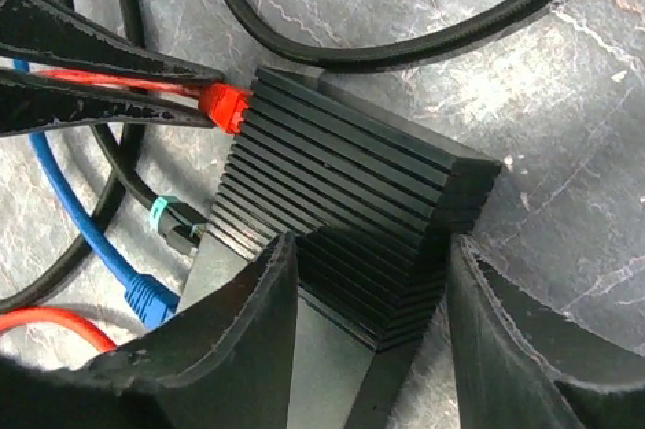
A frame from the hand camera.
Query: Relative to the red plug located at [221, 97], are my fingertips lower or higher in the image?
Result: lower
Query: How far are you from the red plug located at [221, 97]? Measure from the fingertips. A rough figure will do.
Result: 8 centimetres
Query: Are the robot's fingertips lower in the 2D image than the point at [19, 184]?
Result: yes
